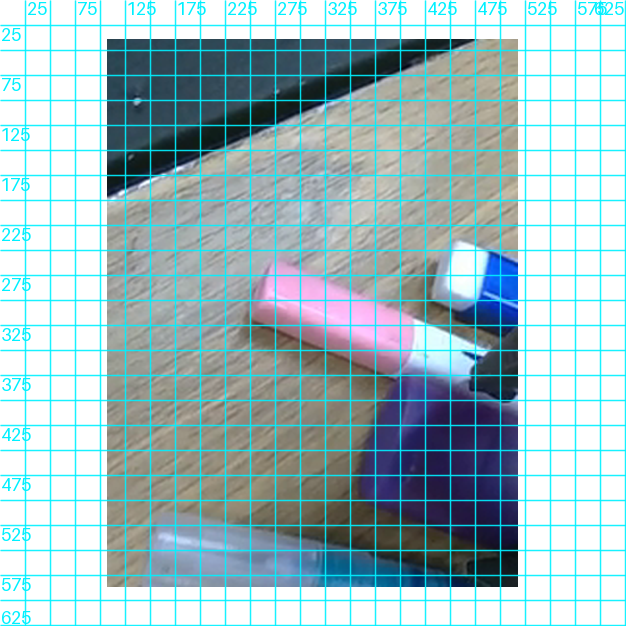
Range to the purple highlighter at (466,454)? 13.9 centimeters
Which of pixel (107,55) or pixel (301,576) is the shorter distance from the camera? Pixel (301,576)
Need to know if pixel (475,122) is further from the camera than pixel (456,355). Yes
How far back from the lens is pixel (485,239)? 17.3 centimeters
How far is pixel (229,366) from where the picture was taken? 14.9 centimeters
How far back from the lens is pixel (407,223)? 16.8 centimeters
